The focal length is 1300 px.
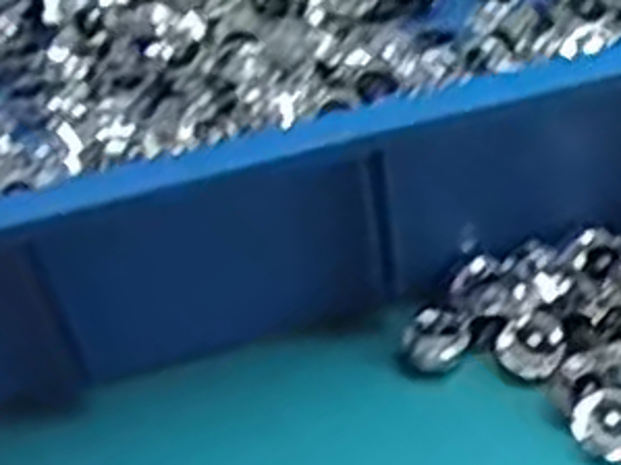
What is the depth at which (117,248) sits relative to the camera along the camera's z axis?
0.521 metres

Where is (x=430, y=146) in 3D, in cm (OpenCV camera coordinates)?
(4.6, -3.3, 49.2)

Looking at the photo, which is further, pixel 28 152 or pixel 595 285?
pixel 28 152

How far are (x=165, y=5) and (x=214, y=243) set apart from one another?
0.237m

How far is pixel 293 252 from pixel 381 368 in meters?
0.060

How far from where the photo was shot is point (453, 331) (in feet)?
1.739

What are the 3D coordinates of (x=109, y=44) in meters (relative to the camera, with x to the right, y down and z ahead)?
(-0.109, -0.102, 0.726)

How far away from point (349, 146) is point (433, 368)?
4.16 inches

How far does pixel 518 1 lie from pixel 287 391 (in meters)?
0.248

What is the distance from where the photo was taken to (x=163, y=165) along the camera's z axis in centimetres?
49.2

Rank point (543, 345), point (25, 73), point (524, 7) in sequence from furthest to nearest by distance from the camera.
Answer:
point (25, 73), point (524, 7), point (543, 345)

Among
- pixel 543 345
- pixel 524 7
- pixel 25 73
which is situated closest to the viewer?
pixel 543 345

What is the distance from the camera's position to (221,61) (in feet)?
2.213

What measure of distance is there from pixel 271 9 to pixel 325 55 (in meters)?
0.071

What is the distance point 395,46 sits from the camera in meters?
0.666

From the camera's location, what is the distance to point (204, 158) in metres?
0.484

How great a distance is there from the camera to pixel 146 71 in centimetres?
69.8

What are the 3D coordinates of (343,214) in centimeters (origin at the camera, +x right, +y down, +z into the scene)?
(1.3, -0.7, 51.4)

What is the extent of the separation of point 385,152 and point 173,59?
0.234m

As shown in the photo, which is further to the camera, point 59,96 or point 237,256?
point 59,96

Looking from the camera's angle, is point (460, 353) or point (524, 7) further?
point (524, 7)

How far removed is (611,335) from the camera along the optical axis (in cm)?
50.0

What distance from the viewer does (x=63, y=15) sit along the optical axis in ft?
2.517
